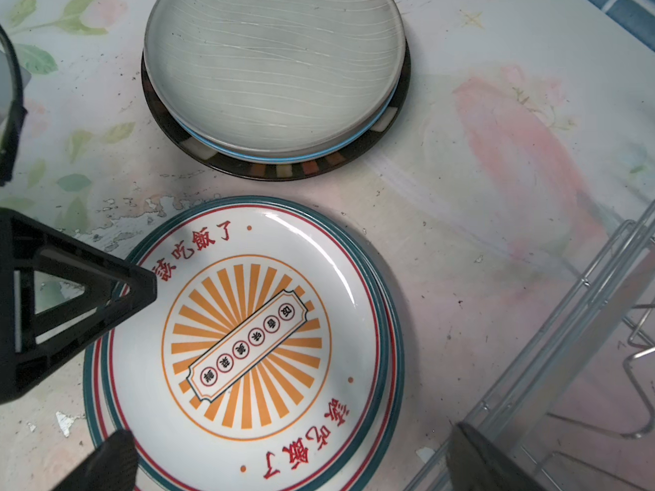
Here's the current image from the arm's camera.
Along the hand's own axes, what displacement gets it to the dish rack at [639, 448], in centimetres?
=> You'd move 23.4 cm right, 11.9 cm down and 7.9 cm forward.
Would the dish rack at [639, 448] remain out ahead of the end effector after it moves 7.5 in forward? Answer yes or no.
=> no
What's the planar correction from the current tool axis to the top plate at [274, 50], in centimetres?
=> Move 0.7 cm left and 10.3 cm up.
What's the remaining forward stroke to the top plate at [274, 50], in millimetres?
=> About 260 mm, forward only.
